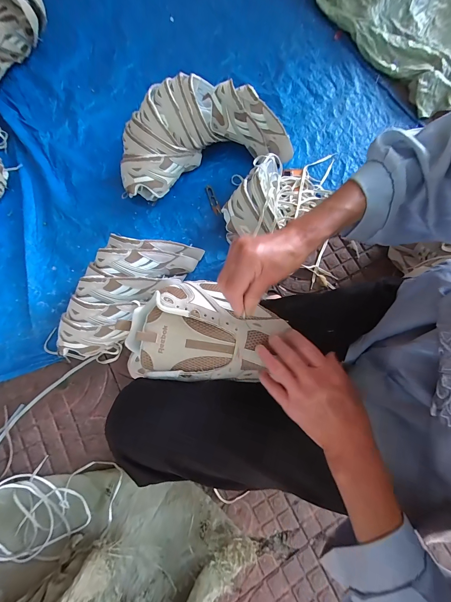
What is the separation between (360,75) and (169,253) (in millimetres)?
902

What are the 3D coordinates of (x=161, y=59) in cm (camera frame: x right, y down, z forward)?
(-21.7, -82.2, 89.0)

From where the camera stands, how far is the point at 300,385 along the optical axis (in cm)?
27.7

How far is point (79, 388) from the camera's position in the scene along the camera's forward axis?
0.671 m

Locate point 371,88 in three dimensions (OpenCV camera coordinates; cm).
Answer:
(48.8, -70.8, 87.2)

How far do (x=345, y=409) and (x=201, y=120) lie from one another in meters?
0.728

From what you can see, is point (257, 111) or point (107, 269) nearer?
point (107, 269)

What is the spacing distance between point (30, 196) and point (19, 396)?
22.17 inches

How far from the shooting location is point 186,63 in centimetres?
90.7

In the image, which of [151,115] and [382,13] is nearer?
[151,115]

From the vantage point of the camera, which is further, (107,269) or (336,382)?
(107,269)

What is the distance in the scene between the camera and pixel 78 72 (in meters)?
0.887

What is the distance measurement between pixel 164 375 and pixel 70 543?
53.6 centimetres

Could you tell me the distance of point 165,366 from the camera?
1.089 ft

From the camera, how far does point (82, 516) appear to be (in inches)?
23.41

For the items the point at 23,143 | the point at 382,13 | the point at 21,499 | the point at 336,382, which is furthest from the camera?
the point at 382,13

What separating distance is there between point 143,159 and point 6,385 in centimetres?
67.4

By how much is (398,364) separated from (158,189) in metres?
0.684

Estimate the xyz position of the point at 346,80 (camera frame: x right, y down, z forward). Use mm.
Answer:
(405, -739, 879)

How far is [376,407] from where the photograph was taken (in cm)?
31.6

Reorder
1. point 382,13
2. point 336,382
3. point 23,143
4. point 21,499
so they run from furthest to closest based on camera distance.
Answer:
point 382,13 > point 23,143 > point 21,499 > point 336,382

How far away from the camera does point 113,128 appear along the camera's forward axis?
2.825 feet

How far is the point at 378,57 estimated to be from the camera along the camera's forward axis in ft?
2.840
